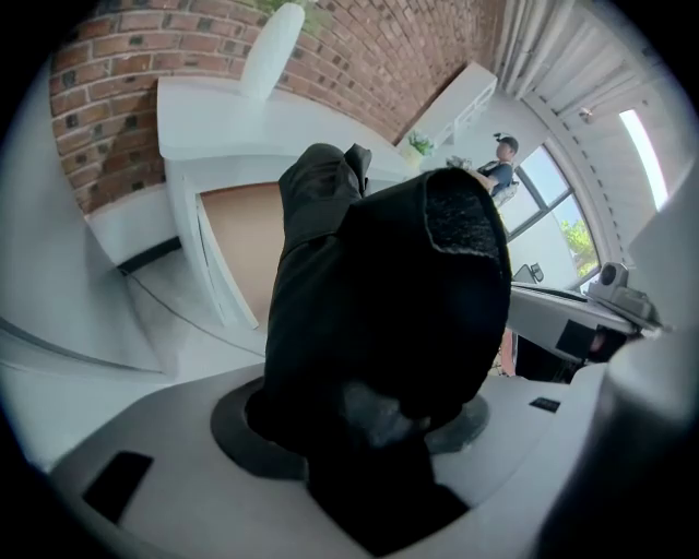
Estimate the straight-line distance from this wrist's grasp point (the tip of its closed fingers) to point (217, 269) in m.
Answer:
0.253

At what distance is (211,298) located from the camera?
38.3 cm

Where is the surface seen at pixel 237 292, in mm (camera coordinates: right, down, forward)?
(-173, 22, 223)

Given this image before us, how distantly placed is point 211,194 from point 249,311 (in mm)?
269

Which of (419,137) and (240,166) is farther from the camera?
(419,137)

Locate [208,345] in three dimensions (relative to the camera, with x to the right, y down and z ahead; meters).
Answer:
(-0.583, 0.277, 0.521)

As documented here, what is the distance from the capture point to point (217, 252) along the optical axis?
0.205 m

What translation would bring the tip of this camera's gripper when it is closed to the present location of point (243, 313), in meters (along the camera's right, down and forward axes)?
(-0.180, 0.004, 0.123)

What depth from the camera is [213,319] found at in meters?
0.574

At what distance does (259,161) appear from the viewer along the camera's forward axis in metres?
0.145

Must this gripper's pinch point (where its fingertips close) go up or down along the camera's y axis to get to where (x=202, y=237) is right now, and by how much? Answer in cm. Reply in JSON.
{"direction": "up", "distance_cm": 11.9}

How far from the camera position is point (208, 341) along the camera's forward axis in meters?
0.528

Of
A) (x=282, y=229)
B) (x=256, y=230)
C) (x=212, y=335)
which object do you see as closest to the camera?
(x=256, y=230)

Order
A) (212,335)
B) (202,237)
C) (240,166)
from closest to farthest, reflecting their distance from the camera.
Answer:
(240,166) → (202,237) → (212,335)

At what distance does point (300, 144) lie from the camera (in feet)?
0.562

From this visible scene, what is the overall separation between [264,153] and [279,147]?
20 millimetres

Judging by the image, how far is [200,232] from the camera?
0.199 metres

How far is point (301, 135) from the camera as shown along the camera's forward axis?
0.623ft

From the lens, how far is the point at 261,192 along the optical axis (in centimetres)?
35.8

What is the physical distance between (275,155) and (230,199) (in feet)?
0.814

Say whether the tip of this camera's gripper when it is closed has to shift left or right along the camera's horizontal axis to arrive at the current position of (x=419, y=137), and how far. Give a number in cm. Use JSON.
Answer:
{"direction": "right", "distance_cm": 34.2}

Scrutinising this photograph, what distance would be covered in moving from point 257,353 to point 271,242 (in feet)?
1.718

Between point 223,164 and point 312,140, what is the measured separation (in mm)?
139

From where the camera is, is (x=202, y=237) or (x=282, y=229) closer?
(x=202, y=237)

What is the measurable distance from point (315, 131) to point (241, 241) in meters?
0.264

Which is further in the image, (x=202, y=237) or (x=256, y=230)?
(x=256, y=230)

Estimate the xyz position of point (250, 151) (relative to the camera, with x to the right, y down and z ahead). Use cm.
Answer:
(-9.1, -11.5, 11.4)
